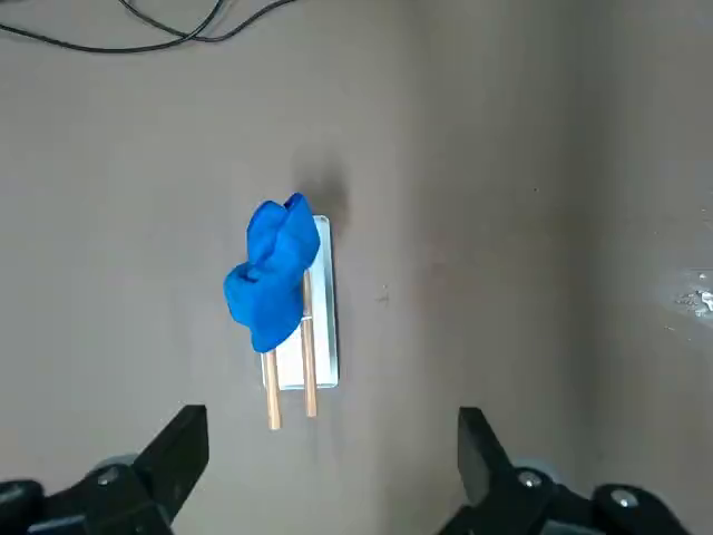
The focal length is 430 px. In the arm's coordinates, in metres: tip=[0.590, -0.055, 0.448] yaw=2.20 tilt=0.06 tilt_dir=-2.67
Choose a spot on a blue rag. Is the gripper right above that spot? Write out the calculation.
Blue rag: pixel (263, 289)
Spot straight below the gripper: (354, 287)
Error right in the image ≈ -0.088 m
Error up in the image ≈ 0.016 m
Image right, in the arm's axes = (cos(yaw), sin(yaw)) = (cos(2.20), sin(2.20)) = (-0.589, 0.808)
Image up, in the arm's axes = (-sin(yaw), cos(yaw)) = (-0.808, -0.589)
Move = error right × image right + error up × image up = -0.088 × (-0.589, 0.808) + 0.016 × (-0.808, -0.589) = (0.039, -0.081) m
Goal = tip + move = (0.590, -0.055) + (0.039, -0.081) = (0.629, -0.136) m
Length of the move = √(0.039² + (-0.081)²) = 0.090 m
Lined up (within 0.02 m)? 0.090 ≥ 0.02, so no
